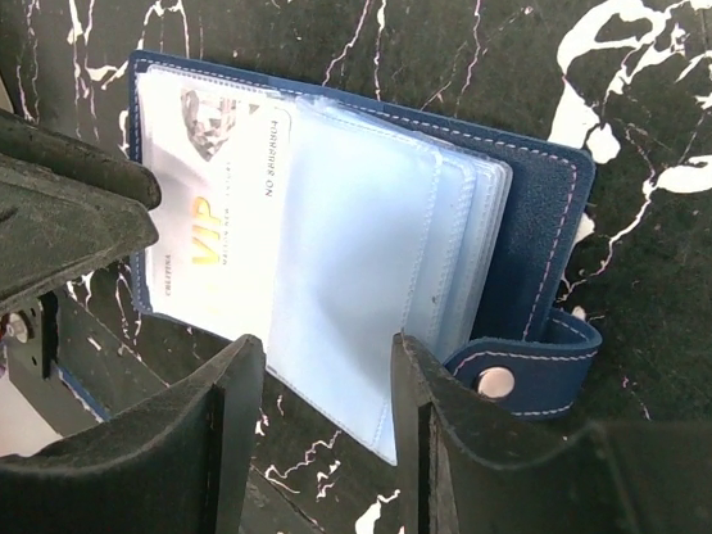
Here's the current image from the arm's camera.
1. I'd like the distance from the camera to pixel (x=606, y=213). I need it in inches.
Roughly 5.3 inches.
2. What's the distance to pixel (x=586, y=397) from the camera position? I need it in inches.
I'd say 5.9 inches.
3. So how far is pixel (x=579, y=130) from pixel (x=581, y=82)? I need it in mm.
Straight line: 11 millimeters.
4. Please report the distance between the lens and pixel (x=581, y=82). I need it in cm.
Looks like 12.9 centimeters.
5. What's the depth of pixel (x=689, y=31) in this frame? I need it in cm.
11.5 centimeters or so.
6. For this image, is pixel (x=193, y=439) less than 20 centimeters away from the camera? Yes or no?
yes
